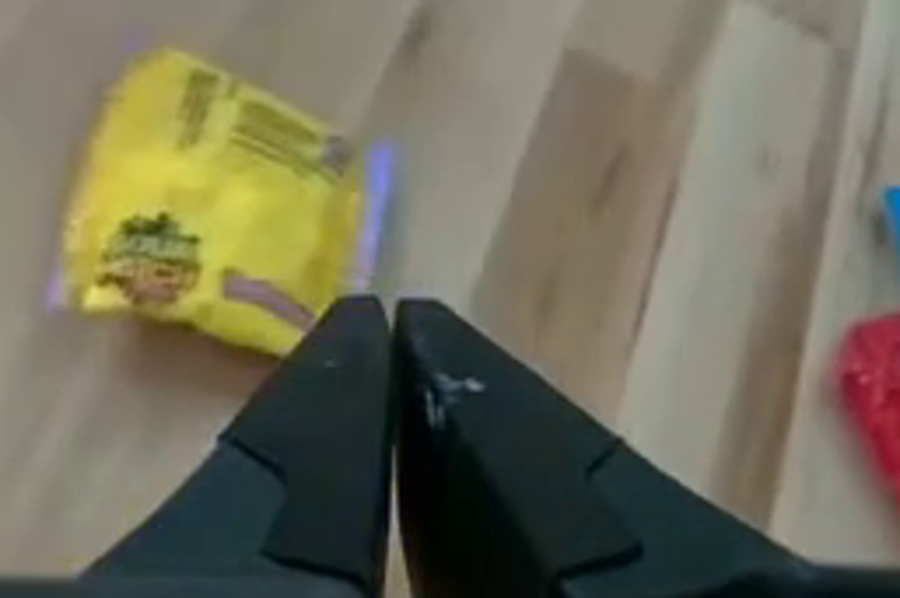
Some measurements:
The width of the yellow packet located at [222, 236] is 2.9in.
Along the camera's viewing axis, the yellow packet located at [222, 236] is 9.9in out.
